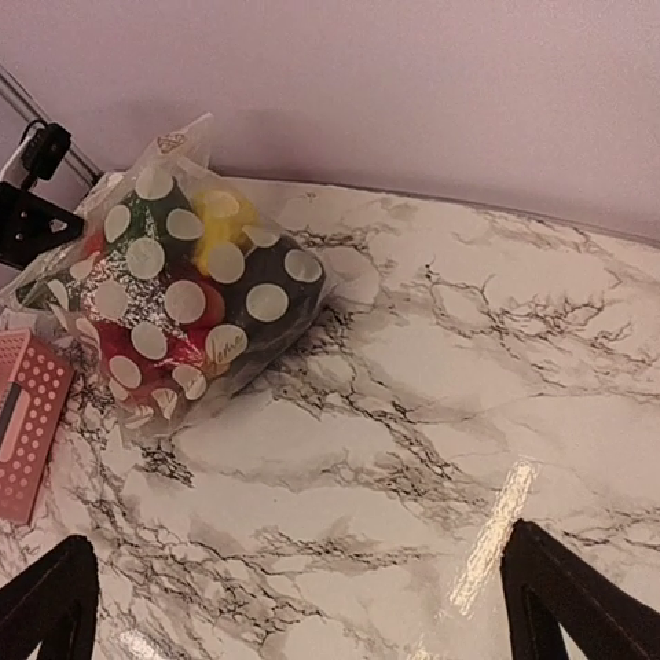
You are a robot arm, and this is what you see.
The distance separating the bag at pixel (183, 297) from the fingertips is 250 millimeters.
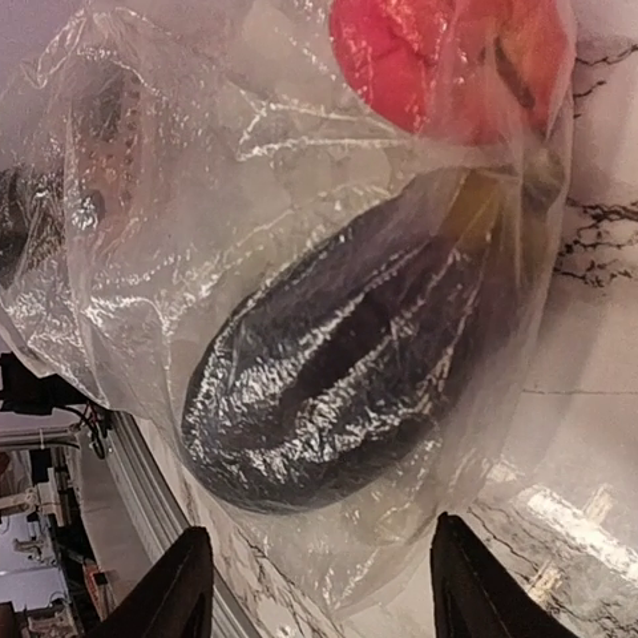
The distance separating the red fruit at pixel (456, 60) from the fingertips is 118 millimeters.
